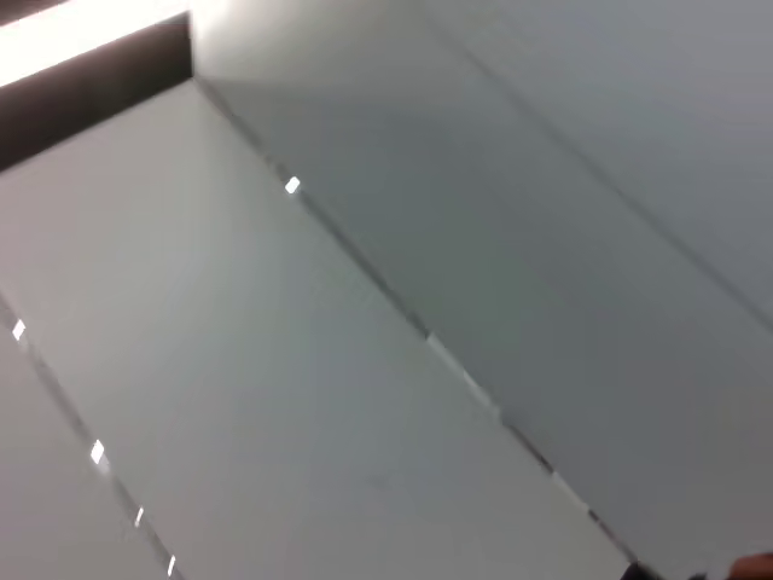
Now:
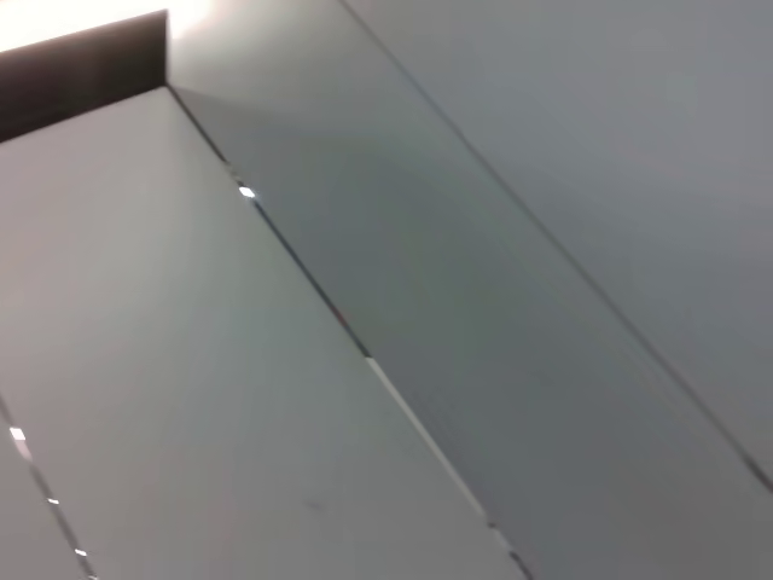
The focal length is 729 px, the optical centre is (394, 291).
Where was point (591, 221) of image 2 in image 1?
[654, 145]
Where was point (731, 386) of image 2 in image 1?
out of view
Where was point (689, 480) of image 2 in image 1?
out of view
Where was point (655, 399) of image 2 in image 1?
[735, 324]
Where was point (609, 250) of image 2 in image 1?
[675, 173]
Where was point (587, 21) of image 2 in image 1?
out of view
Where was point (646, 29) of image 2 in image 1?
out of view
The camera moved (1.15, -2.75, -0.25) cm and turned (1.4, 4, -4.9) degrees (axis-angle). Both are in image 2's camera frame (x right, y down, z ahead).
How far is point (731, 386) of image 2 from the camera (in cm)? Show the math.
In image 1: out of view, so can't triangulate
Depth by eye ≈ 55.5 cm
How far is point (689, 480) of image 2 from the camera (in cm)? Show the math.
In image 1: out of view, so can't triangulate
Depth by eye ≈ 62.7 cm
